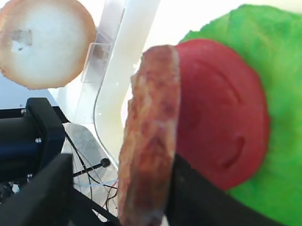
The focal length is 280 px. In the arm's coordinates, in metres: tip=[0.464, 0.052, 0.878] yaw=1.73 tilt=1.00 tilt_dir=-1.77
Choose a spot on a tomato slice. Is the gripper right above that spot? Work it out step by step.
Tomato slice: at (221, 113)
Spot straight below the gripper: (200, 155)
Error right in the picture ~ 0.012 m
Error up in the picture ~ 0.023 m
Picture right, in the arm's axes = (cos(yaw), sin(yaw)) = (cos(1.73), sin(1.73)) = (-0.159, 0.987)
Picture up, in the arm's axes = (-sin(yaw), cos(yaw)) = (-0.987, -0.159)
Move = error right * picture right + error up * picture up = 0.012 * (-0.159, 0.987) + 0.023 * (-0.987, -0.159) = (-0.025, 0.008) m
New position = tip + move = (0.464, 0.052) + (-0.025, 0.008) = (0.439, 0.060) m
Distance to move = sqrt((-0.025)**2 + 0.008**2) = 0.026 m
Lined up (within 0.02 m)? 0.026 >= 0.02, so no
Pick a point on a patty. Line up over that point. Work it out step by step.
Patty: at (148, 139)
Spot straight below the gripper: (200, 155)
Error right in the picture ~ 0.020 m (measured in the arm's xy plane; from this camera angle, the point appears left of the landing spot)
Error up in the picture ~ 0.016 m
Picture right, in the arm's axes = (cos(yaw), sin(yaw)) = (cos(1.73), sin(1.73)) = (-0.159, 0.987)
Picture up, in the arm's axes = (-sin(yaw), cos(yaw)) = (-0.987, -0.159)
Move = error right * picture right + error up * picture up = 0.020 * (-0.159, 0.987) + 0.016 * (-0.987, -0.159) = (-0.019, 0.017) m
New position = tip + move = (0.464, 0.052) + (-0.019, 0.017) = (0.445, 0.069) m
Distance to move = sqrt((-0.019)**2 + 0.017**2) = 0.025 m
Lined up before the move (within 0.02 m)? 0.025 >= 0.02, so no
